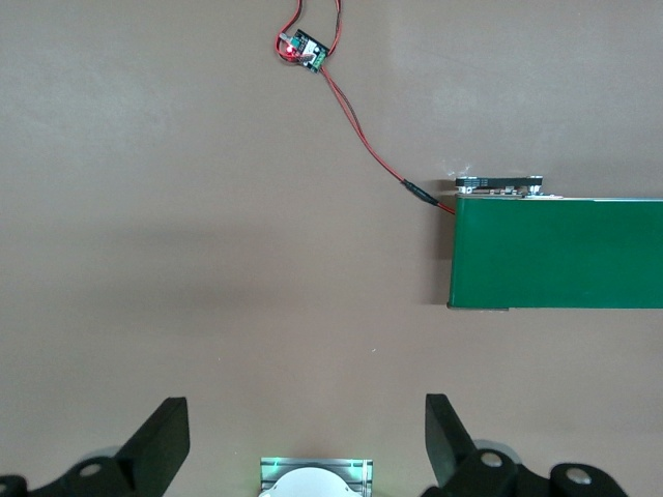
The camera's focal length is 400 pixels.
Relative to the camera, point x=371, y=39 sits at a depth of 0.530 m.
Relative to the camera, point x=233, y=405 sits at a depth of 0.672 m.
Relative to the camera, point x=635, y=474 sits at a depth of 0.694 m.
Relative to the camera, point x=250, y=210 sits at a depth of 0.589 m.
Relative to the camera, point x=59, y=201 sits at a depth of 0.589 m.
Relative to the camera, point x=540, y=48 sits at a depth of 0.529 m.
